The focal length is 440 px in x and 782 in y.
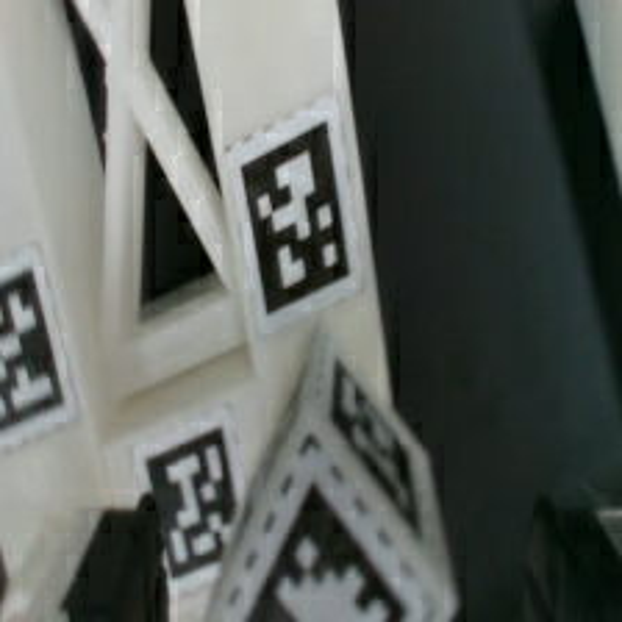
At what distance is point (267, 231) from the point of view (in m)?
0.103

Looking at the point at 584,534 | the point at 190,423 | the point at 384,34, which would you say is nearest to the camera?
the point at 584,534

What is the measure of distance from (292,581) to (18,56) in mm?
97

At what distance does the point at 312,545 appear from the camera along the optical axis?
0.074 metres

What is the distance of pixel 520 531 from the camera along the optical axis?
220 millimetres

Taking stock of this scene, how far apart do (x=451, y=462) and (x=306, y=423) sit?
16.3cm

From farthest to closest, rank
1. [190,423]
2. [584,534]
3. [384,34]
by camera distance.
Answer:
[384,34] > [190,423] > [584,534]

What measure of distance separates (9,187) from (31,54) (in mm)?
22

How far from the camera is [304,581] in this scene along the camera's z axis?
0.247 feet

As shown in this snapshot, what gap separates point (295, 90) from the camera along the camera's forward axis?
0.323 feet

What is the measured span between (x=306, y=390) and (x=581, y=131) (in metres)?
0.169

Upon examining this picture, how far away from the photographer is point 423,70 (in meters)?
0.189

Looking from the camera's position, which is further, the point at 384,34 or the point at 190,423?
the point at 384,34

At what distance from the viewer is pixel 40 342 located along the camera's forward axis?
0.108 metres

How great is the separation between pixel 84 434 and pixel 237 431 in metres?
0.039

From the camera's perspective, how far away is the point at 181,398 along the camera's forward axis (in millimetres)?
112

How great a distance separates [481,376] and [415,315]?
0.119 ft

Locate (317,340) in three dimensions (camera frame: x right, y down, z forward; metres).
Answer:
(0.001, 0.004, 0.098)

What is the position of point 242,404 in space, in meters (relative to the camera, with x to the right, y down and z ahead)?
(-0.018, 0.014, 0.110)

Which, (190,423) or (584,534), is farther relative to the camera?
(190,423)

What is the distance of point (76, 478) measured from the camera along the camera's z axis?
0.113 meters

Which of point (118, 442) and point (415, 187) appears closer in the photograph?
point (118, 442)

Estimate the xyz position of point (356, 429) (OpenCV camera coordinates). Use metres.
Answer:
(0.008, 0.013, 0.082)
